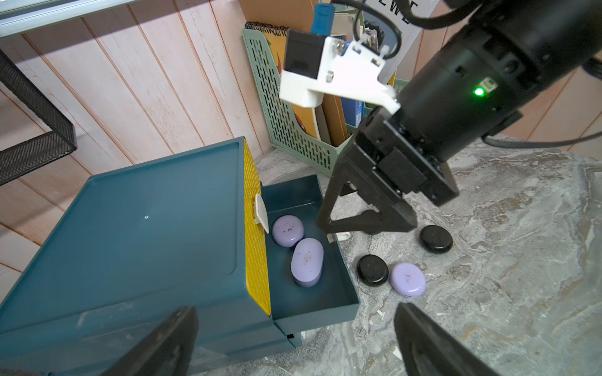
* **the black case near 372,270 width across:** 47 mm
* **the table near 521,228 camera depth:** 353 mm
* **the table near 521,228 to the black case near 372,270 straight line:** 266 mm
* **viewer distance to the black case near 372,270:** 332 mm
